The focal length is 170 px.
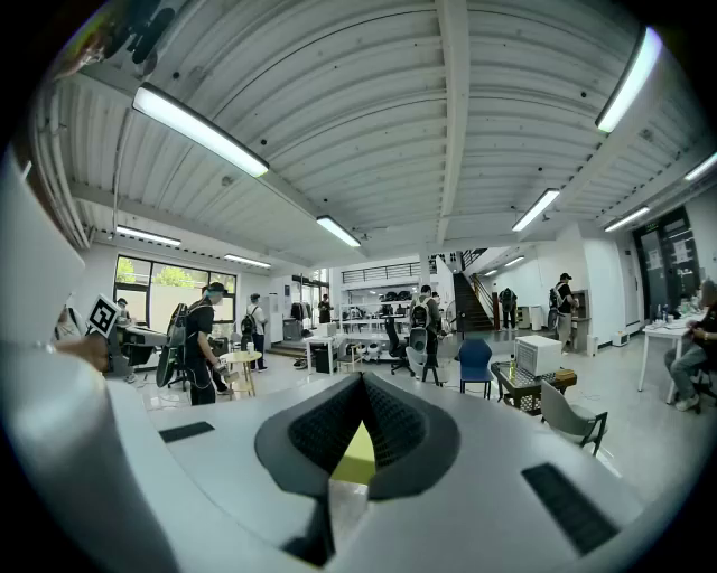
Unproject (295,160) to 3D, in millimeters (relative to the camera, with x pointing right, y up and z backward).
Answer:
(-827, 1611, -1743)

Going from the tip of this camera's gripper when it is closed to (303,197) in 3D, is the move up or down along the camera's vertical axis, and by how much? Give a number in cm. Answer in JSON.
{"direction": "up", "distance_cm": 151.9}

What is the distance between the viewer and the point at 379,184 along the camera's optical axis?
7.656 ft

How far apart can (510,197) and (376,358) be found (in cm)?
470.9

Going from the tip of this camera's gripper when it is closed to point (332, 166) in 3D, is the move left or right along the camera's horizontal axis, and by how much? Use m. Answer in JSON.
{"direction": "left", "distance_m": 0.378}

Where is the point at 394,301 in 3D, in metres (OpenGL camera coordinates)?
(0.857, -0.308, -4.332)

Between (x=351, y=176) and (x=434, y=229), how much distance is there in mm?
2677

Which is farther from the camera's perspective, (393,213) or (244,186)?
(393,213)

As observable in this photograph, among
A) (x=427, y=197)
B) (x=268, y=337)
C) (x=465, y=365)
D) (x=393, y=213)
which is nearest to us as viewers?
(x=465, y=365)

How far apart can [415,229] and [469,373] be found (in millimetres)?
3294

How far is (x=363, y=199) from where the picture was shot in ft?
8.898

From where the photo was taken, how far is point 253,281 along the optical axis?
19.857 feet

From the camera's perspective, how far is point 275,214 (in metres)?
2.856

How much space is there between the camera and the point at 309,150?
1.632 metres

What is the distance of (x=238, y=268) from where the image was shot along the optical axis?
5.646 meters

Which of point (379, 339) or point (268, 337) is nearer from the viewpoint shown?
point (379, 339)

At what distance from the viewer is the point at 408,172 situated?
209.1 cm

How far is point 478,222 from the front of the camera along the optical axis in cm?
347.0

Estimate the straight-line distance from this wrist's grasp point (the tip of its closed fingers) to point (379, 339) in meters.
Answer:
4.535

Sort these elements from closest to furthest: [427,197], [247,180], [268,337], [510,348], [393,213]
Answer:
[247,180]
[427,197]
[393,213]
[510,348]
[268,337]

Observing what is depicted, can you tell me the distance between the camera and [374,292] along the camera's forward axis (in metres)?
5.054

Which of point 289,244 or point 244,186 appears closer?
point 244,186

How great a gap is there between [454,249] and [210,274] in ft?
26.875

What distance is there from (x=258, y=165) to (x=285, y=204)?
1.401 meters

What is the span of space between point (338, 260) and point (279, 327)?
383.0 cm

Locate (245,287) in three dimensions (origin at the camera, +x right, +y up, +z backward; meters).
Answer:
(-4.407, 0.102, -5.767)

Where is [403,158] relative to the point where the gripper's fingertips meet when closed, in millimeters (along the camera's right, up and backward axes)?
(546, 1737, -1723)
